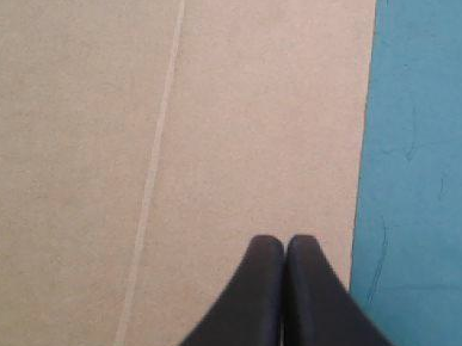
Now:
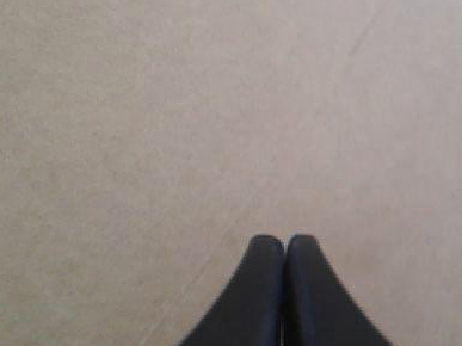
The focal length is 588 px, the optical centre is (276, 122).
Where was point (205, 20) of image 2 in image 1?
[163, 103]
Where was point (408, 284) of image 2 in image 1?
hidden
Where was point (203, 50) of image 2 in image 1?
[162, 129]
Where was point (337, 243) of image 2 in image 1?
hidden
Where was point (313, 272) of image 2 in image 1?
on the gripper
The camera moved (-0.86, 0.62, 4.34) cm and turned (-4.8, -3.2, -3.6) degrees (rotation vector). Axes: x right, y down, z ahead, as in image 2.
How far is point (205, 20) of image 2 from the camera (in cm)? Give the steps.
Same point in image 1: (163, 103)
Lens distortion: small
Without the rotation = (163, 103) rotated by (4.8, 3.2, 3.6) degrees = (199, 48)
Shift in y = 48 − 20 = 28 px
Pixels from centre = 48 − 122 = -74 px
Depth = (focal length × move down − pixels from centre × move ahead) / shift = (588 × 0.62 − (-74) × 4.34) / 28 = (364.56 − (-321.16)) / 28 = 685.72 / 28 = 24.5 cm
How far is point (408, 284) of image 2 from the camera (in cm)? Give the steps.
Same point in image 1: hidden, so can't triangulate
Depth by eye ≈ 22.7 cm
